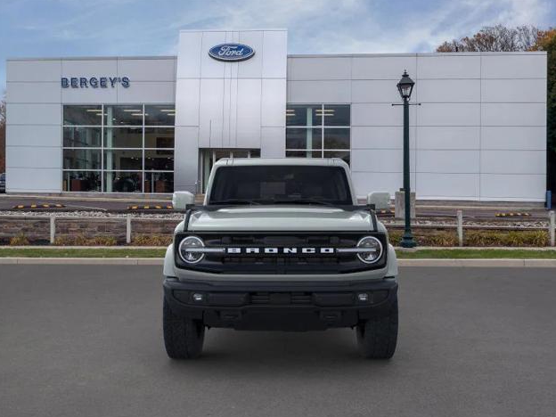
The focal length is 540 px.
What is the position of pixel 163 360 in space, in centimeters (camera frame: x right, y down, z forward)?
(-107, 142, 510)

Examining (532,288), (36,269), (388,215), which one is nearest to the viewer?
(532,288)

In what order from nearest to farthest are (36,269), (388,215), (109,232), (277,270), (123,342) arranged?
(277,270) < (123,342) < (36,269) < (109,232) < (388,215)

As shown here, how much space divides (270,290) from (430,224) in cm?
1250

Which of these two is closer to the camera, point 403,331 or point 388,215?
point 403,331

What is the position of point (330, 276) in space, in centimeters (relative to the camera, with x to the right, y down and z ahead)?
(42, 55, 438)

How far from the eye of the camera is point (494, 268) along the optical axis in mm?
11711

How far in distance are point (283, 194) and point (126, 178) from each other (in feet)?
91.6

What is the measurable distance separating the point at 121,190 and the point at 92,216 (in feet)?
51.8

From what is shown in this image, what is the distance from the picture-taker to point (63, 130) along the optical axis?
32.2 m

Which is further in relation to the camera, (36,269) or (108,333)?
(36,269)

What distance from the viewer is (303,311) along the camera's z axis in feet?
14.1

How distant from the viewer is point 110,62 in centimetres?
3139

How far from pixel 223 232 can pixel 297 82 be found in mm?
26907

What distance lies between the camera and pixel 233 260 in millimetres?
4482

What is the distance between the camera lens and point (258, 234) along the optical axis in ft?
14.6

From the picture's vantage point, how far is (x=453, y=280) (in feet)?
33.3

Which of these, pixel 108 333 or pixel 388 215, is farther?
pixel 388 215

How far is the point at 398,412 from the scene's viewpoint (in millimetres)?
3847

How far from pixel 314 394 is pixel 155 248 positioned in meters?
10.2

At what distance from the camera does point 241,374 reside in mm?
4713

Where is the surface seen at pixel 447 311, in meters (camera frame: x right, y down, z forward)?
(2.30, 1.39, 7.35)

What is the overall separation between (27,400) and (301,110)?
27690 millimetres
